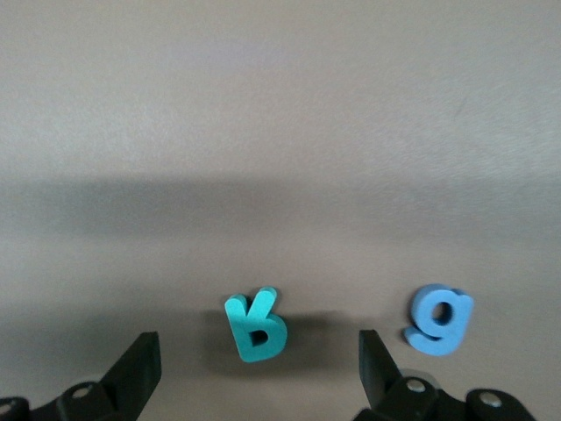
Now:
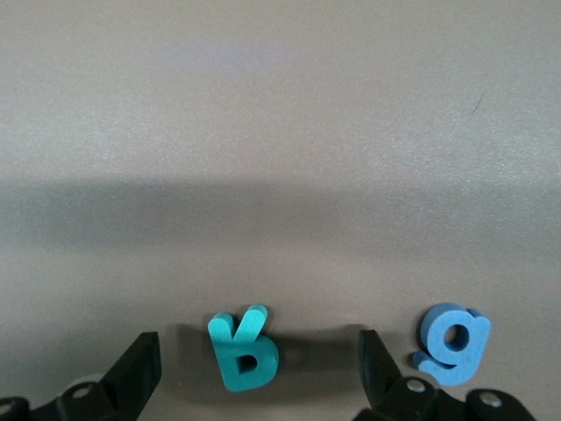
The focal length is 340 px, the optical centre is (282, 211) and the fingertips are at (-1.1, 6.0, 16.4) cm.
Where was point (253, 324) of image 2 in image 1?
[264, 304]
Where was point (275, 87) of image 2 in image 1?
[281, 94]
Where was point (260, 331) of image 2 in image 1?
[270, 310]
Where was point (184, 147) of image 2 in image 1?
[201, 149]
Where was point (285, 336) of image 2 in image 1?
[292, 313]
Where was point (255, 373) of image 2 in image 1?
[266, 345]
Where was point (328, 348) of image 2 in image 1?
[330, 324]
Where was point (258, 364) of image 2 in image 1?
[268, 338]
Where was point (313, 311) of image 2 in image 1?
[317, 292]
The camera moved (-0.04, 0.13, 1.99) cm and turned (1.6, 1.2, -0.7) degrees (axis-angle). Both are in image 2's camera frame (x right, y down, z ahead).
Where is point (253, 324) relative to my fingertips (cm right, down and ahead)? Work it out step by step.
In image 1: (264, 304)
Lens distortion: small, but the shift is too small to rely on once the turn is undone
Depth ~ 14.5 cm
Right of the camera = (x - centre x) * depth / focal length = (253 - 282) * 14.5 / 340 = -1.2 cm
Down from the camera = (y - centre y) * depth / focal length = (324 - 211) * 14.5 / 340 = 4.8 cm
Offset = (right, down, depth) - fingertips = (-1.2, 4.8, 14.5) - (-1.1, 6.0, 16.4) = (-0.1, -1.2, -1.9) cm
Between the fingers? maybe
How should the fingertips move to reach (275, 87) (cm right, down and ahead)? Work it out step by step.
In image 1: (281, 94)
Lens distortion: small
Corrected for the turn = (281, 94) rotated by (-1.6, -1.2, 0.7) degrees = (275, 104)
Parallax in y = 104 - 87 = 17 px
Pixels from centre = 104 - 211 = -107 px
Depth = (focal length * move down - pixels from centre * move ahead) / parallax = (340 * 0.13 - (-107) * 1.99) / 17 = (44.2 - (-212.93)) / 17 = 257.13 / 17 = 15.1 cm
Right of the camera = (x - centre x) * depth / focal length = (275 - 282) * 15.1 / 340 = -0.3 cm
Down from the camera = (y - centre y) * depth / focal length = (87 - 211) * 15.1 / 340 = -5.5 cm
Offset = (right, down, depth) - fingertips = (-0.3, -5.5, 15.1) - (-1.1, 6.0, 16.4) = (0.8, -11.5, -1.3) cm
Between the fingers? no
